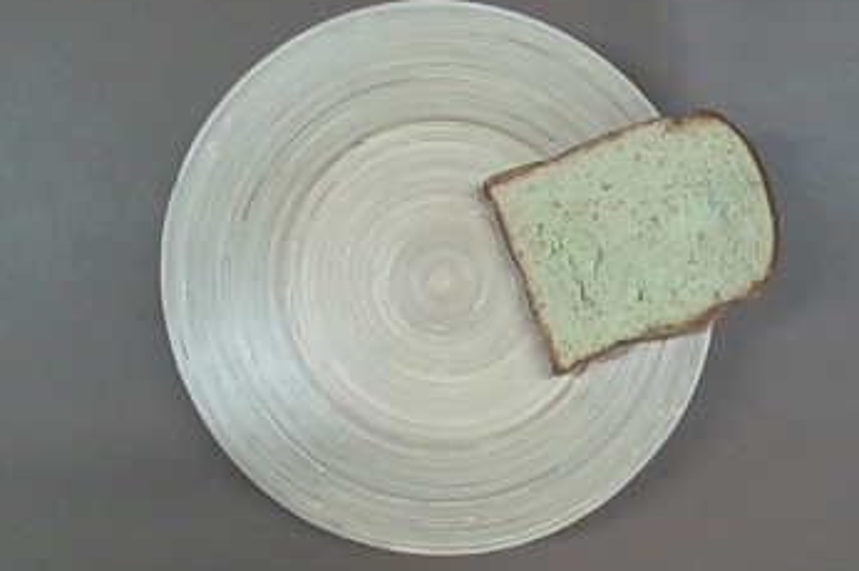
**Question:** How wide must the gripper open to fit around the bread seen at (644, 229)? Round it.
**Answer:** 14 centimeters

